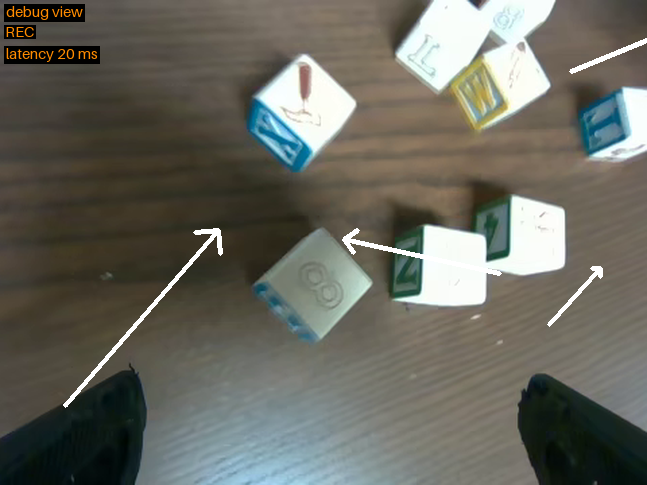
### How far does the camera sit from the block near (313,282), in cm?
16.1 cm.

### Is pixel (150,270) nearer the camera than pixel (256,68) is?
Yep.

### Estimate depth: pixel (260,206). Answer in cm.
19.2 cm.

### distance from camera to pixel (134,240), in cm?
17.4 cm.

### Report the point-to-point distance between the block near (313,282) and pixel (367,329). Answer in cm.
4.9 cm.

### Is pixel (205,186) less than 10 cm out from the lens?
Nope.

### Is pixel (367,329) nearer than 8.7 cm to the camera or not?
Nope.

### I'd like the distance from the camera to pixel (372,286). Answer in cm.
20.1 cm.

